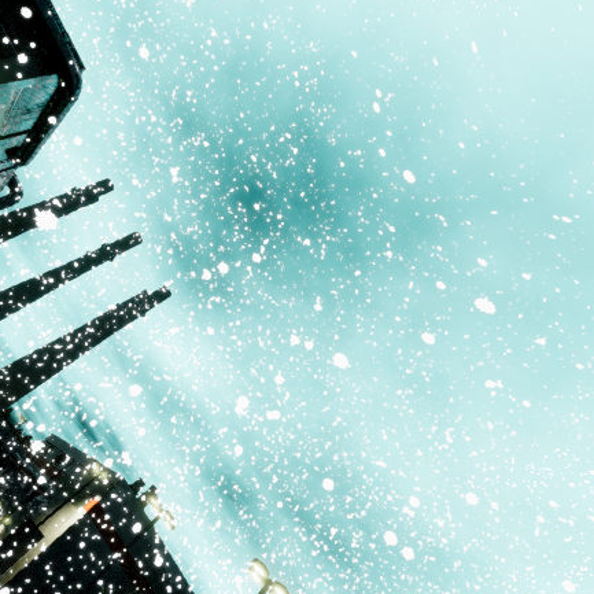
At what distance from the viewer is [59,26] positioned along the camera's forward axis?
726 inches

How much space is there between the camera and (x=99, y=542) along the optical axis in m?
37.1

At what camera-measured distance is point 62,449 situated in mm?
49338

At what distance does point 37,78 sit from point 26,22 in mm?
2585

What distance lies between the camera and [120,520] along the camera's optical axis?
3824 cm

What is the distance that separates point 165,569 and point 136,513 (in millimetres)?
5852

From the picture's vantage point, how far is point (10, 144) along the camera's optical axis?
25497 millimetres

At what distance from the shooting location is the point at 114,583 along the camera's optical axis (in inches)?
1488

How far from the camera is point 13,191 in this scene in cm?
3492

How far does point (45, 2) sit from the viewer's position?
1805 centimetres

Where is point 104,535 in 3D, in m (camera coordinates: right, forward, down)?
(-15.85, 37.38, 18.83)

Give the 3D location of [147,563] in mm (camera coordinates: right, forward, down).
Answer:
(-13038, 39731, 22078)

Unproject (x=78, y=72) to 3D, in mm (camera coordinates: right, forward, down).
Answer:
(-9841, 18000, -10155)

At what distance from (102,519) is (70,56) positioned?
34.9 meters

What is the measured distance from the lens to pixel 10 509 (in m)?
42.0
